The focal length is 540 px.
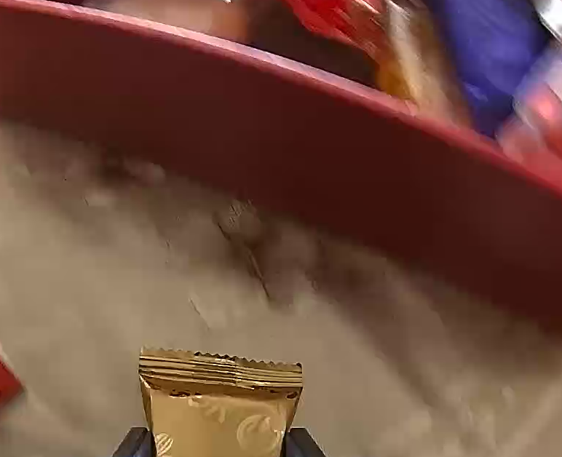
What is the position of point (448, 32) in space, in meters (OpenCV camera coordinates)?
(0.067, -0.079, 0.199)

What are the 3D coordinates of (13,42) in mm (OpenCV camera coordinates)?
(-85, -65, 157)

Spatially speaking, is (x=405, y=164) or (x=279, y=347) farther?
(x=279, y=347)

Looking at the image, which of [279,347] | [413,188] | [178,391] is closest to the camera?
[178,391]

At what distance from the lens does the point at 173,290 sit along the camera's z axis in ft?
0.584

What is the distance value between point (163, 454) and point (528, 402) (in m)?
0.129

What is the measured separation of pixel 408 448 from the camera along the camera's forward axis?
161 millimetres

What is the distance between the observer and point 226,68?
140 mm

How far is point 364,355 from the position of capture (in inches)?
6.88

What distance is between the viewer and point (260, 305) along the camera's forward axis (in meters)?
0.179

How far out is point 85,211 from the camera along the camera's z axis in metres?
0.189

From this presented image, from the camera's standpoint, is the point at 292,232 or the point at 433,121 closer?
the point at 433,121

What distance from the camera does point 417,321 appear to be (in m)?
0.183

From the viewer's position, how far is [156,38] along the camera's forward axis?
14.0 cm

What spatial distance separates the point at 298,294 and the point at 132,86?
0.285ft

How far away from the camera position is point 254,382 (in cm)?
13.1

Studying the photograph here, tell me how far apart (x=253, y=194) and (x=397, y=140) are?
6.3cm

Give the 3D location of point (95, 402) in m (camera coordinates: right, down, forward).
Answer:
(-0.058, 0.054, 0.157)

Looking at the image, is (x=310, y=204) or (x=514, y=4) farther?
(x=514, y=4)

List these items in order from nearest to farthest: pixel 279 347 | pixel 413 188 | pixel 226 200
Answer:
1. pixel 413 188
2. pixel 279 347
3. pixel 226 200

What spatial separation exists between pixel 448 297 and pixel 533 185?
0.068m

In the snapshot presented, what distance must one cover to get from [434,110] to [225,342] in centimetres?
10.8

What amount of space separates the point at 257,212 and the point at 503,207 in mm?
87
